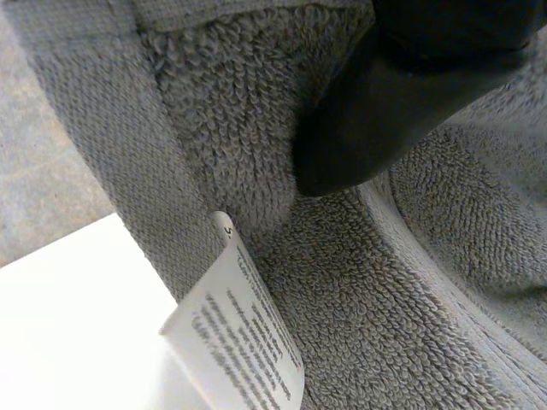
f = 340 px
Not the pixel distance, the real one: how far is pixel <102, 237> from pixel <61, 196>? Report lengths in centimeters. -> 12.0 centimeters
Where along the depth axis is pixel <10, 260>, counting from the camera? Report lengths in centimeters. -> 53.3 centimeters
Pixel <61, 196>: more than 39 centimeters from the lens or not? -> Yes
